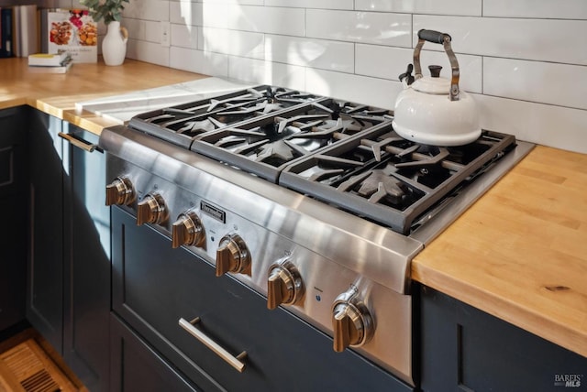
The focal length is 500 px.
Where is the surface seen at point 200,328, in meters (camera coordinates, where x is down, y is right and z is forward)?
(0.30, -0.21, 1.12)

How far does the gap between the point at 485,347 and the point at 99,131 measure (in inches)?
42.4

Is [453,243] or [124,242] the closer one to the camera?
[453,243]

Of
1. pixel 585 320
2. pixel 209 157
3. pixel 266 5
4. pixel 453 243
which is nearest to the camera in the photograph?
pixel 585 320

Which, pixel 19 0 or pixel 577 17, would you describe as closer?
pixel 577 17

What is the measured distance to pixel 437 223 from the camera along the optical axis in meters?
0.78

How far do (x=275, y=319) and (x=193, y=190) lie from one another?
311 millimetres

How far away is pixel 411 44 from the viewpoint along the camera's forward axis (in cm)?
137

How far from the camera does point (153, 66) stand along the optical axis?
222 centimetres

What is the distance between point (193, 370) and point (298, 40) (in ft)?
3.52

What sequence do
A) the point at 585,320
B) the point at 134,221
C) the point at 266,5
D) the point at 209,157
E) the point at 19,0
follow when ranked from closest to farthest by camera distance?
the point at 585,320, the point at 209,157, the point at 134,221, the point at 266,5, the point at 19,0

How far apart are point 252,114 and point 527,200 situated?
0.77 m

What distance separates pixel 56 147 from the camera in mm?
1572

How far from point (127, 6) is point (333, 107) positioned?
1.41 meters

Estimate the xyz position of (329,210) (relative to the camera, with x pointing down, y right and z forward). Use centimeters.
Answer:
(2, 6, 83)

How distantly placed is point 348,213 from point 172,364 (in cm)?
68

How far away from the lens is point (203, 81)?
1.88m

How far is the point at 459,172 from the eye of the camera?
93 centimetres

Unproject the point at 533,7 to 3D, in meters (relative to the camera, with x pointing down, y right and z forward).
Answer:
(-0.43, 0.55, 1.14)

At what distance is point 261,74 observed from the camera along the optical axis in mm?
1804

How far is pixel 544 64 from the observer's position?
1.15 meters

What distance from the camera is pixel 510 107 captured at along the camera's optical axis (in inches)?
48.4

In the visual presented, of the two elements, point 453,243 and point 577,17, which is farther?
point 577,17
